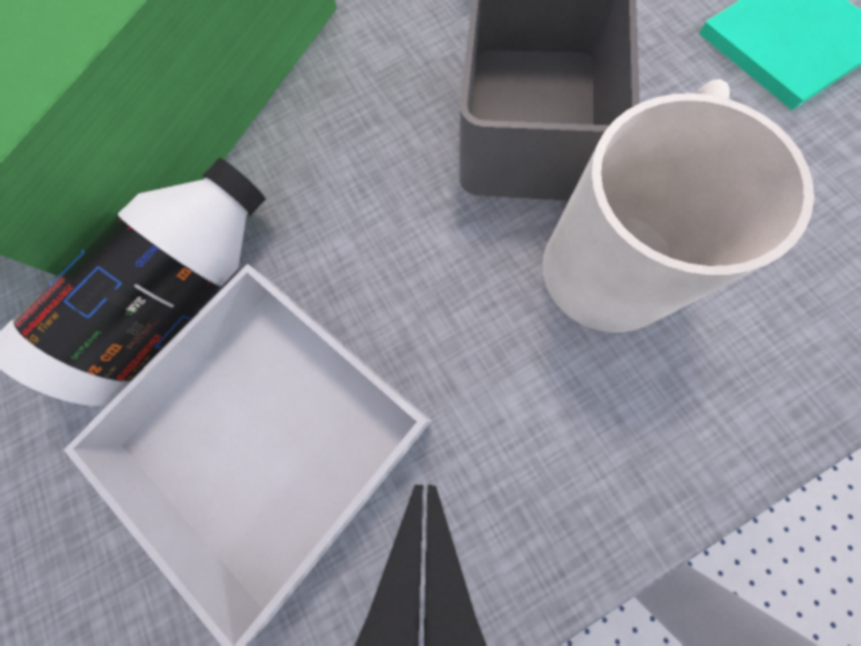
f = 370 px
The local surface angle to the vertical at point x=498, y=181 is 0 deg.
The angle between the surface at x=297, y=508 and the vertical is 90 deg.
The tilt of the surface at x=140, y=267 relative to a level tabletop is 33 deg.
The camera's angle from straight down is 15 deg.
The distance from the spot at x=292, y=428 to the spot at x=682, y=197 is 9.1 inches.
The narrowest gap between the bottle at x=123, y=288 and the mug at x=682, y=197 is 6.3 inches.
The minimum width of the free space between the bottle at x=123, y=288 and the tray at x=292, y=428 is 0.2 inches.
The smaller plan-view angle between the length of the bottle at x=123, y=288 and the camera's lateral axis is 53 deg.
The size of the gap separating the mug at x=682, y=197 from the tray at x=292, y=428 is 3.7 inches.
